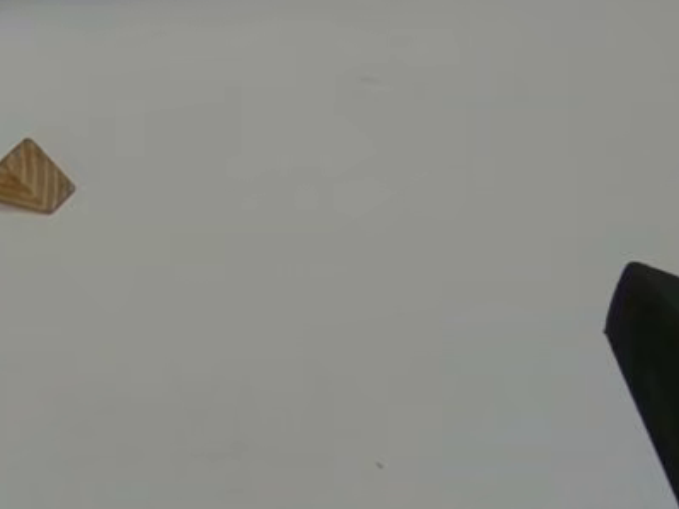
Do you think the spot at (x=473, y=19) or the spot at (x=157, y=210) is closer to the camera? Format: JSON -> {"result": "spot at (x=157, y=210)"}
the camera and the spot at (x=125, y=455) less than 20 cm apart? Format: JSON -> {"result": false}
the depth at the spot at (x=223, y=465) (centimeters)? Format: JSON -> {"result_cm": 38.7}
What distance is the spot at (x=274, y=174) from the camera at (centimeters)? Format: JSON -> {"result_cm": 54.3}
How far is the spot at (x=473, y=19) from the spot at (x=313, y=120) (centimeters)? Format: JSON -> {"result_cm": 15.3}
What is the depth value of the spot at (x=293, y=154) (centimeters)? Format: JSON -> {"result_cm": 55.8}
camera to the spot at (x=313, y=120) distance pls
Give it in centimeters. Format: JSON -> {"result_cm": 58.7}
